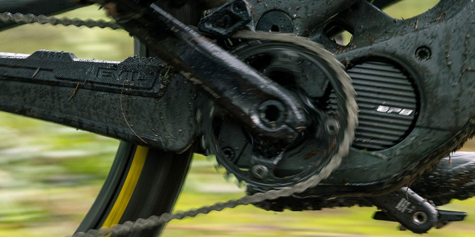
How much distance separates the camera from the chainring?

0.823 m

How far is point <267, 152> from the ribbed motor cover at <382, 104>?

0.112 m

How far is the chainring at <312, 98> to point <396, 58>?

0.082 m

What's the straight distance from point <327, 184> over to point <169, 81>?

0.175 m

